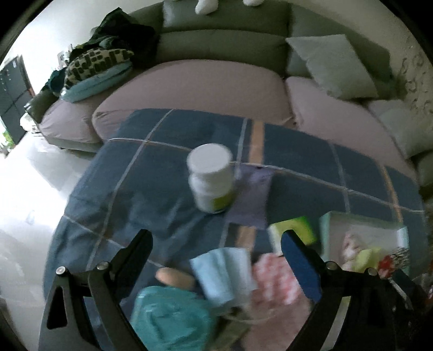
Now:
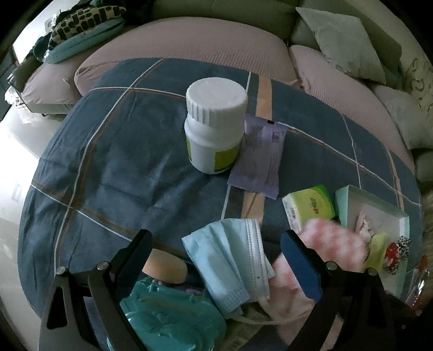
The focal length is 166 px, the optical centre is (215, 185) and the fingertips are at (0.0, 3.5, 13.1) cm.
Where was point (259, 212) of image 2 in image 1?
[250, 240]
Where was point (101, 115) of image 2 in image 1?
[123, 164]
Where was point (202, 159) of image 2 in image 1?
[204, 204]
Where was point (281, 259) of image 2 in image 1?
[263, 275]
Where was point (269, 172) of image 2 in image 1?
[257, 209]
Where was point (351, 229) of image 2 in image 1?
[336, 249]
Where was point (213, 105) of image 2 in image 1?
[206, 169]
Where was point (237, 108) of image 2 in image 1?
[224, 169]
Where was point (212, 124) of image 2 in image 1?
[209, 181]
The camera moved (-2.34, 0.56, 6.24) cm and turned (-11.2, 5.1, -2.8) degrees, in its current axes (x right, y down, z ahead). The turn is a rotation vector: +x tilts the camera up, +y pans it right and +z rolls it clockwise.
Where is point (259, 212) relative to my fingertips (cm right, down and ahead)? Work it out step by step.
Match in image 1: (250, 240)
Lens distortion: small
With the camera's turn undone = (250, 240) rotated by (11.2, -5.1, 2.8) degrees = (232, 206)
Shift in x = 232 - 259 = -27 px
Pixels from centre = 232 - 215 = 17 px
Depth = (focal length * move right - pixels from centre * move ahead) / shift = (166 * (-2.34) - 17 * 6.24) / (-27) = (-388.44 - 106.08) / (-27) = -494.52 / (-27) = 18.3 cm
Right of the camera ≈ 5.0 cm
Down from the camera ≈ 3.0 cm
Offset = (right, down, depth) - fingertips = (5.0, 3.0, 18.3) - (0.0, 3.5, 13.1) = (5.0, -0.5, 5.2) cm
Between the fingers? no
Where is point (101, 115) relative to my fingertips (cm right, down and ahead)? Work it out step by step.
Match in image 1: (123, 164)
Lens distortion: too large to triangulate
Depth ≈ 19.8 cm
Right of the camera ≈ -18.1 cm
Down from the camera ≈ -11.1 cm
Offset = (right, down, depth) - fingertips = (-18.1, -11.1, 19.8) - (0.0, 3.5, 13.1) = (-18.1, -14.6, 6.7) cm
Between the fingers? no
